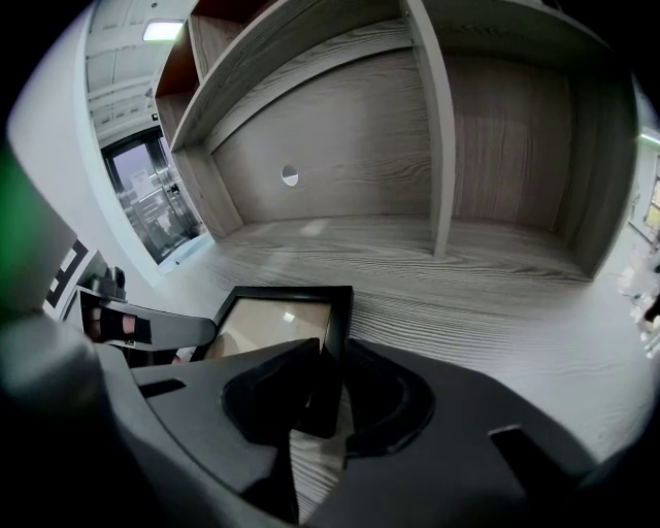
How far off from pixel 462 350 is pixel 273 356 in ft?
0.421

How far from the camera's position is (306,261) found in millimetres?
227

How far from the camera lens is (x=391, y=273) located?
6.52 inches

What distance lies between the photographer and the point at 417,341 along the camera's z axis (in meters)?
0.103

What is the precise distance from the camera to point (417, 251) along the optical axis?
0.184 m

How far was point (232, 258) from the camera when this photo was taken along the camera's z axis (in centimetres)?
31.1

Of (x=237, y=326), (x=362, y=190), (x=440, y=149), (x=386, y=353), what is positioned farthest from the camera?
(x=362, y=190)

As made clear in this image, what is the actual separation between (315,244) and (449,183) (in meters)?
0.206

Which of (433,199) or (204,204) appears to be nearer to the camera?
(433,199)

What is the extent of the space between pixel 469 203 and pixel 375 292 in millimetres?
237

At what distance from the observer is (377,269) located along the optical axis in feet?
0.579

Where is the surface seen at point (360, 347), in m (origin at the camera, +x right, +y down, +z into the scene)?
(0.017, 0.052, 0.090)

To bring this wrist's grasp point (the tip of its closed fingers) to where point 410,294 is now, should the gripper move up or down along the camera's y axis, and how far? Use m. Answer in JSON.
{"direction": "up", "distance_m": 0.023}

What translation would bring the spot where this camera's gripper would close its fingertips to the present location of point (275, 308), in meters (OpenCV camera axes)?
(-0.047, -0.010, 0.032)

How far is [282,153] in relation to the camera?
0.985 ft

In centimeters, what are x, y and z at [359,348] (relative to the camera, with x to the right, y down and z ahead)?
(1.7, 5.3, 8.9)

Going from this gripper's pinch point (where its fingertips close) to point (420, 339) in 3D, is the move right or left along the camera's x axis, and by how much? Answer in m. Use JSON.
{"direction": "right", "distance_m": 0.074}

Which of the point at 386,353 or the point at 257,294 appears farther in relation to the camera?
the point at 257,294

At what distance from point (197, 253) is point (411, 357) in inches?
25.23

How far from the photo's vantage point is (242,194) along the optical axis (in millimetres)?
444

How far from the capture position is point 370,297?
148mm

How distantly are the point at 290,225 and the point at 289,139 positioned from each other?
0.645 feet

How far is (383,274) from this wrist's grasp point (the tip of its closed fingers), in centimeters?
9.7

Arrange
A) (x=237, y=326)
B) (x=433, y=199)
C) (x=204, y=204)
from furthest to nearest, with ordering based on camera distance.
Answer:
(x=204, y=204)
(x=433, y=199)
(x=237, y=326)

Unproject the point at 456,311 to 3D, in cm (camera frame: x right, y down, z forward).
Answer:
(10.6, 4.2, 11.0)

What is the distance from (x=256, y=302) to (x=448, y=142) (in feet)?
0.756
